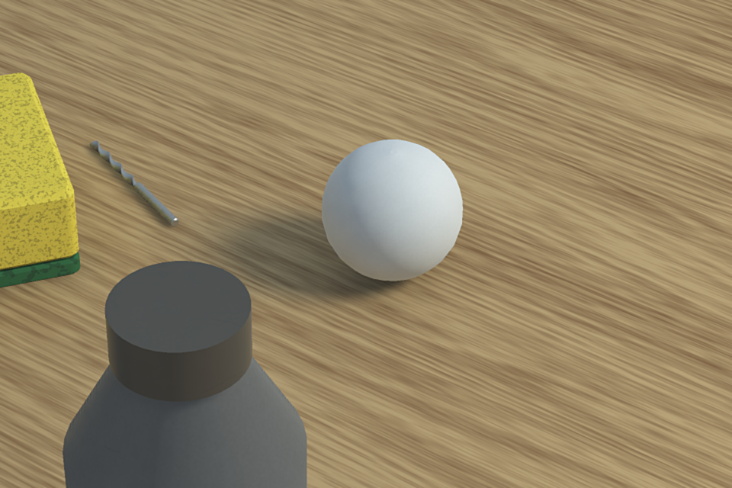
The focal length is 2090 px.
**Question:** Estimate how far from the lens the ball located at column 392, row 210 is. A rough figure will do. Spell it out.
**Answer:** sixty-one centimetres

**Question:** Camera distance of the spot at pixel column 717, row 431? A rough figure will do. Spell it out.
**Answer:** fifty-nine centimetres

**Question:** Could you check if the spot at pixel column 359, row 152 is closer to the camera than 120 centimetres? (Y/N)
**Answer:** Y

**Question:** Tell me if the spot at pixel column 356, row 440 is nearer to the camera than 100 centimetres. (Y/N)
**Answer:** Y

**Question:** distance from the ball located at column 392, row 210 to the spot at pixel column 356, row 440? A rough figure will do. Spell it out.
**Answer:** seven centimetres

**Question:** Could you estimate how far the spot at pixel column 1, row 250 is from the camera? A rough figure will do. Spell it out.
**Answer:** sixty-three centimetres

**Question:** distance camera the spot at pixel column 42, row 187
A rough figure will do. Spell it out.
**Answer:** sixty-two centimetres

